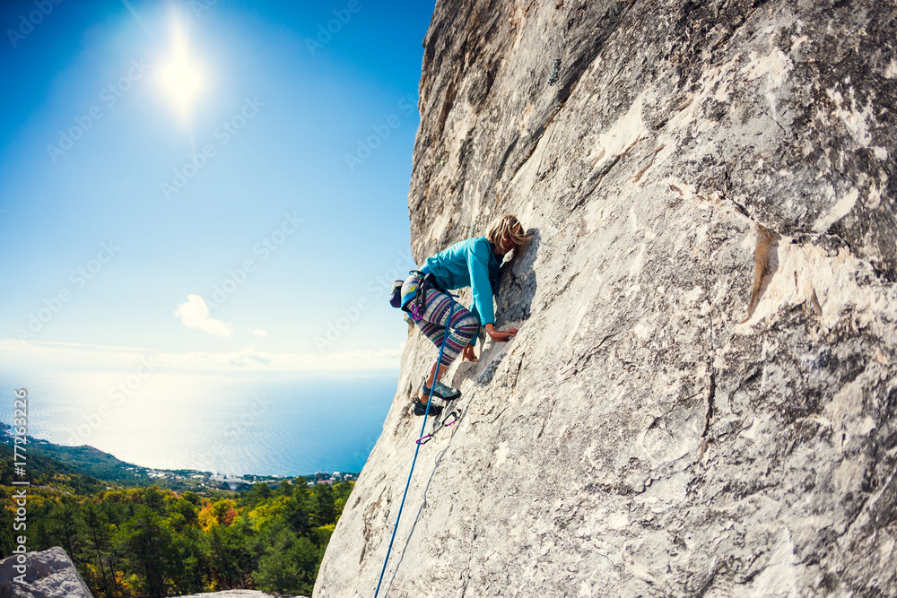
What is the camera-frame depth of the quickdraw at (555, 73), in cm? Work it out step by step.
Edges: (558, 58), (552, 85)
Actual size across the line of sight ≈ 33.9 cm
Size in the image = √((558 − 552)² + (85 − 58)²) = 28 px
Focal length ≈ 380 px
Distance from the camera = focal length × actual size / size in the image = 380 × 33.9 / 28 = 460.1 cm
